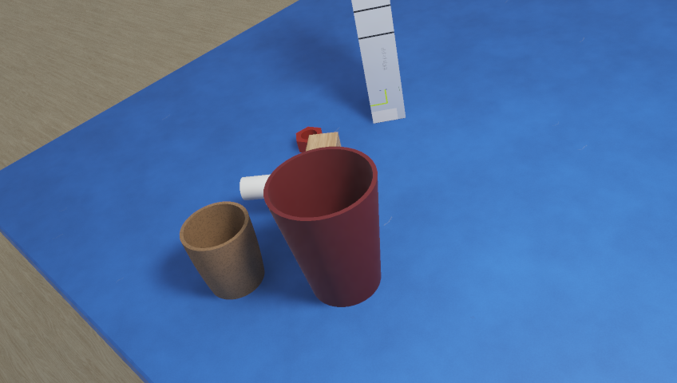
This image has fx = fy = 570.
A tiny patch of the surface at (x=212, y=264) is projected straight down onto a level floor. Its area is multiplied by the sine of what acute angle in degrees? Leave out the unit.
2

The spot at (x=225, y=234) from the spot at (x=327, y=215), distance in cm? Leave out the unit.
13.9

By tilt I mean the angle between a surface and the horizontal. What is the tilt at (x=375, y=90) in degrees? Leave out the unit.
90

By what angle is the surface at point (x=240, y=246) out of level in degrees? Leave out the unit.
89

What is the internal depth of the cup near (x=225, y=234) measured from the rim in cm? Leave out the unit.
5.4

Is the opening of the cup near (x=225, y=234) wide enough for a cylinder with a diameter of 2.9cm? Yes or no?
Yes.

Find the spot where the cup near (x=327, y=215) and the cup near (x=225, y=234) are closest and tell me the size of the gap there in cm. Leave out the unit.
2.9

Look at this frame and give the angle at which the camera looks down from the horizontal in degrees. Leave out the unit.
39

